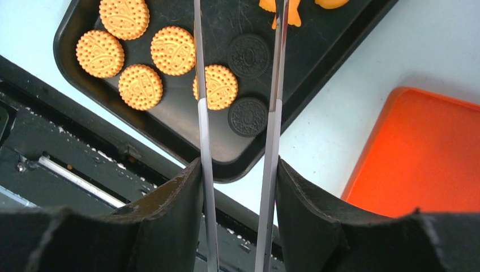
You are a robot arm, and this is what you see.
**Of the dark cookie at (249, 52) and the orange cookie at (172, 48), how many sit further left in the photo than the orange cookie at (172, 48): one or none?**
none

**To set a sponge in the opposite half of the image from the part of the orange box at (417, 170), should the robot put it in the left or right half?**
left

